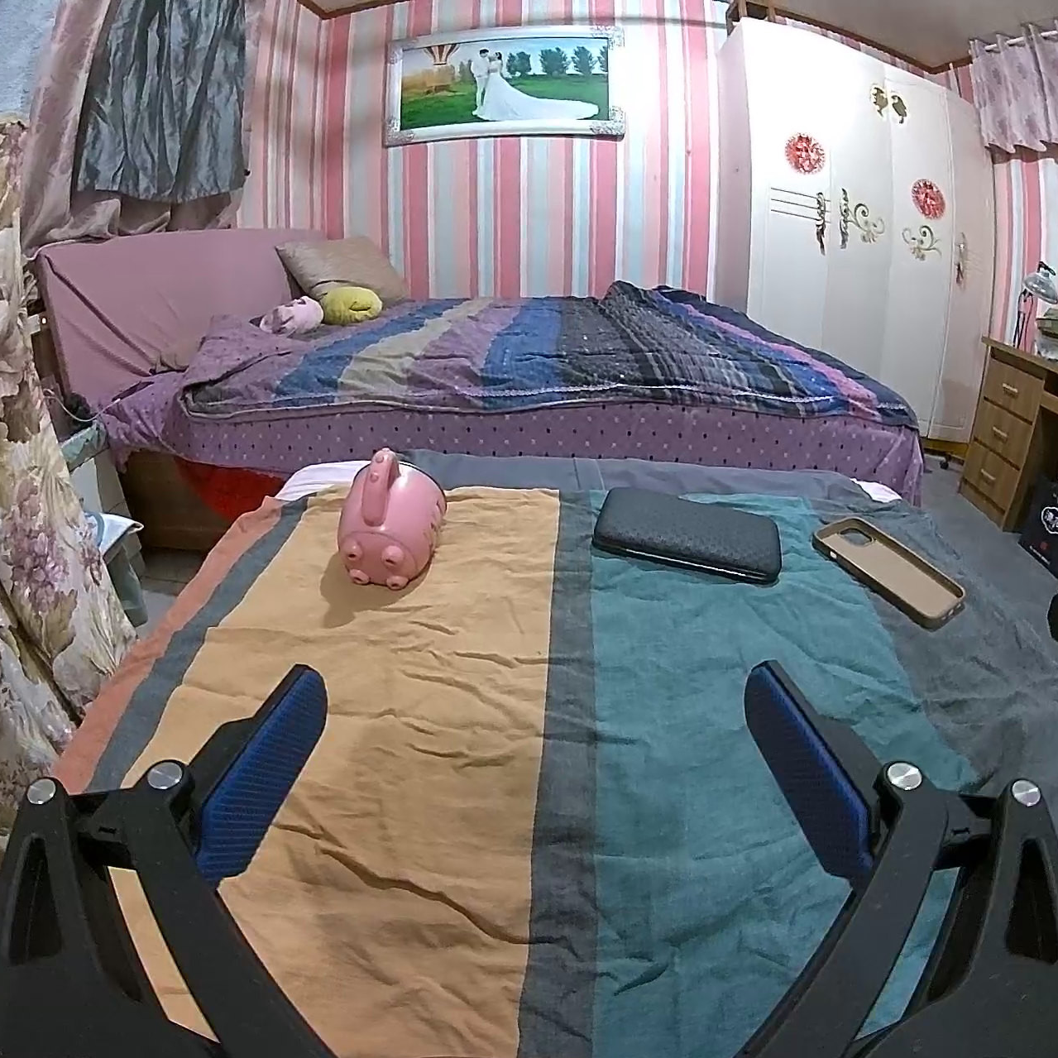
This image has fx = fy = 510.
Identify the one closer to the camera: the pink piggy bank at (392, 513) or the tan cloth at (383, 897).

tan cloth

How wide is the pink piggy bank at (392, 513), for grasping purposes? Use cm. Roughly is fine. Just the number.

7

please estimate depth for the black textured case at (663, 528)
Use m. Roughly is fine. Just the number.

0.40

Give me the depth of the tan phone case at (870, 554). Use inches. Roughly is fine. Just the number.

15

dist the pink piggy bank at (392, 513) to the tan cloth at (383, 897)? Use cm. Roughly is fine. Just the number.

24

